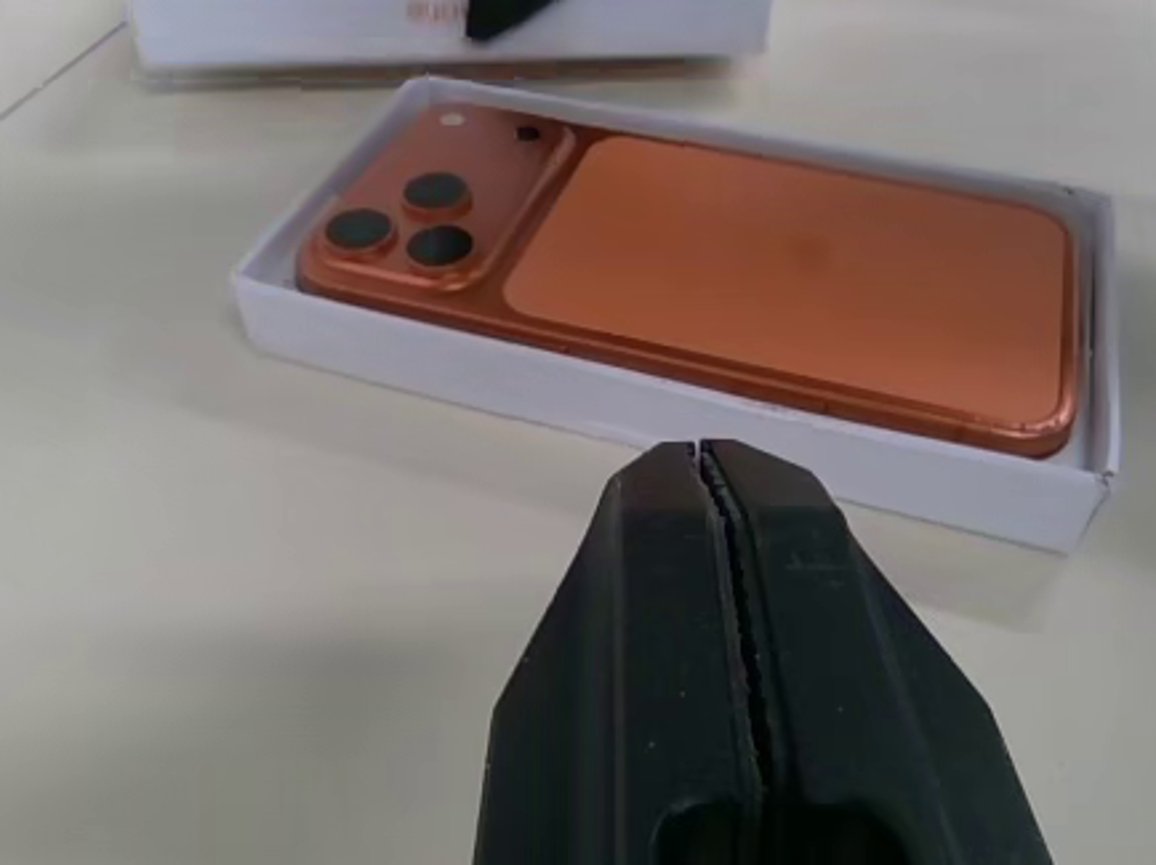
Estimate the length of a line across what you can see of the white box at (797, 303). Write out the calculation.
Real size: about 17.9 cm
Endpoints: (317, 186), (1117, 382)
Size in the image = sqrt((1117 - 317)^2 + (382 - 186)^2) = 824 px
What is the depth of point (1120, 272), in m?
0.258
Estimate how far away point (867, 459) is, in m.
0.194
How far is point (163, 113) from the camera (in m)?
0.309
